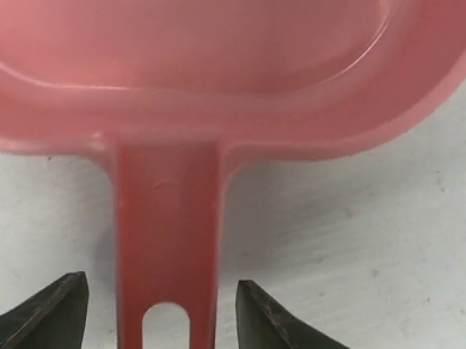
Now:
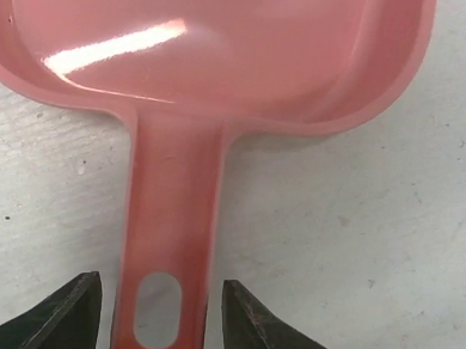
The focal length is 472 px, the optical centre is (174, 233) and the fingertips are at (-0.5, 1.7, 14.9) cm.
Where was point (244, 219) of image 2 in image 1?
[235, 214]
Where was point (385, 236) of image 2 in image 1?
[396, 226]
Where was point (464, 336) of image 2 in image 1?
out of view
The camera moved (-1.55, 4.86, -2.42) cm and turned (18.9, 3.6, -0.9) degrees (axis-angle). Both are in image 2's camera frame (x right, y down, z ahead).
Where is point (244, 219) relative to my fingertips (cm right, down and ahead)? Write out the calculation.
In image 1: (235, 214)
Lens distortion: small
With the camera's turn undone = (235, 214) rotated by (-18.9, -3.6, 0.9) degrees = (206, 374)
Shift in y = 374 - 219 = 155 px
Pixels from centre = 374 - 233 = 141 px
Depth = (focal length * move down - pixels from centre * move ahead) / shift = (472 * 4.86 - 141 * (-2.42)) / 155 = (2293.92 - (-341.22)) / 155 = 2635.14 / 155 = 17.0 cm
Right of the camera = (x - centre x) * depth / focal length = (244 - 174) * 17.0 / 472 = 2.5 cm
Down from the camera = (y - centre y) * depth / focal length = (219 - 233) * 17.0 / 472 = -0.5 cm
From the fingertips = (right, down, depth) - fingertips = (2.5, -0.5, 17.0) - (-0.5, 1.7, 14.9) = (3.0, -2.2, 2.1) cm
Between the fingers? no
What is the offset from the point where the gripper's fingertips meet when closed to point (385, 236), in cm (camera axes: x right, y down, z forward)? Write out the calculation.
In image 1: (396, 226)
Lens distortion: small
With the camera's turn undone = (396, 226) rotated by (-18.9, -3.6, 0.9) degrees = (370, 388)
Shift in y = 388 - 236 = 152 px
Pixels from centre = 388 - 233 = 155 px
Depth = (focal length * move down - pixels from centre * move ahead) / shift = (472 * 4.86 - 155 * (-2.42)) / 152 = (2293.92 - (-375.1)) / 152 = 2669.02 / 152 = 17.6 cm
Right of the camera = (x - centre x) * depth / focal length = (385 - 174) * 17.6 / 472 = 7.9 cm
Down from the camera = (y - centre y) * depth / focal length = (236 - 233) * 17.6 / 472 = 0.1 cm
From the fingertips = (right, down, depth) - fingertips = (7.9, 0.1, 17.6) - (-0.5, 1.7, 14.9) = (8.4, -1.6, 2.7) cm
Between the fingers? no
